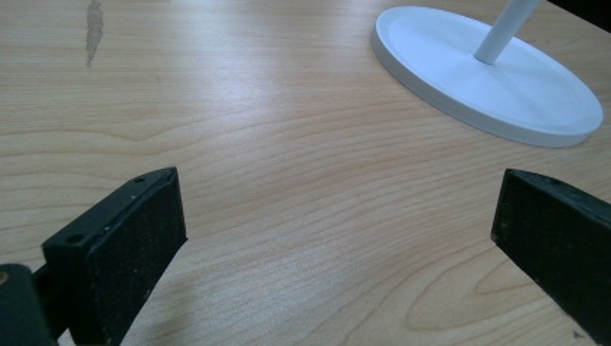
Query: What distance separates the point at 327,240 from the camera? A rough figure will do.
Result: 13 cm
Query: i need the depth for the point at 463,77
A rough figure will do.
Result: 25 cm
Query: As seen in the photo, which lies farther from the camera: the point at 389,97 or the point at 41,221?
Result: the point at 389,97
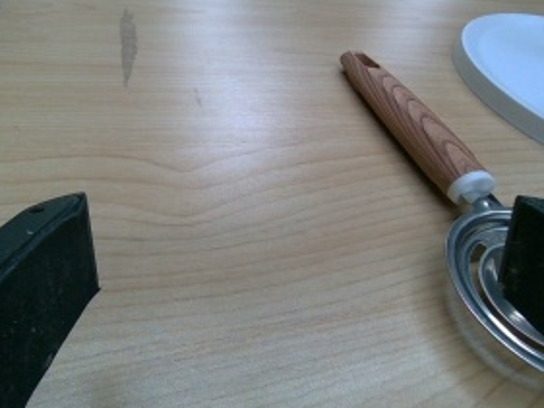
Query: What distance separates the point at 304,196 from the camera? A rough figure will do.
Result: 17 cm
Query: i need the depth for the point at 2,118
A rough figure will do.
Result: 17 cm
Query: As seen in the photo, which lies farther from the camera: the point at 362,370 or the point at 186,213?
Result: the point at 186,213
